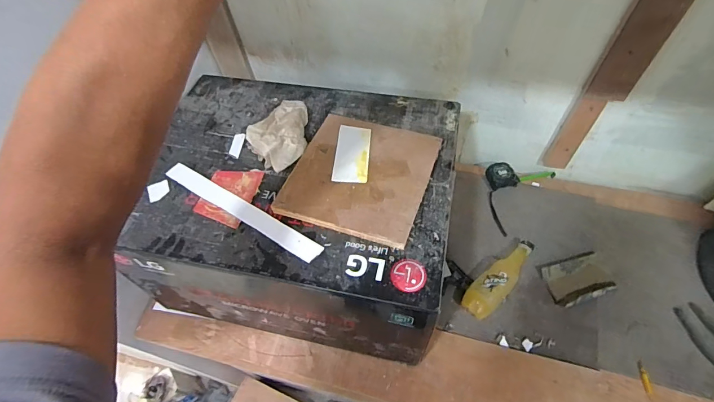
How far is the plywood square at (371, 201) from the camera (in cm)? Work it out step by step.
Opposite edges: (297, 161), (423, 198)
Real size ~ 21.1 cm
Apparent size = sqrt((423 - 297)**2 + (198 - 161)**2) = 131 px
Focal length ~ 380 px
Distance = focal length * real size / apparent size = 380 * 21.1 / 131 = 61.2 cm
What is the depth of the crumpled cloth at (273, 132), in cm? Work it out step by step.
Opposite edges: (249, 149), (306, 106)
Real size ~ 12.5 cm
Apparent size = sqrt((306 - 249)**2 + (149 - 106)**2) = 71 px
Distance = focal length * real size / apparent size = 380 * 12.5 / 71 = 66.9 cm
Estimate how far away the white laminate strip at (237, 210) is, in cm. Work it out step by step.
Opposite edges: (169, 168), (317, 256)
Real size ~ 27.1 cm
Apparent size = sqrt((317 - 169)**2 + (256 - 168)**2) = 172 px
Distance = focal length * real size / apparent size = 380 * 27.1 / 172 = 59.9 cm
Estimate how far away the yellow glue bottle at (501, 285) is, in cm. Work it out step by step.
Opposite edges: (467, 311), (534, 245)
Real size ~ 20.1 cm
Apparent size = sqrt((534 - 467)**2 + (311 - 245)**2) = 94 px
Distance = focal length * real size / apparent size = 380 * 20.1 / 94 = 81.3 cm
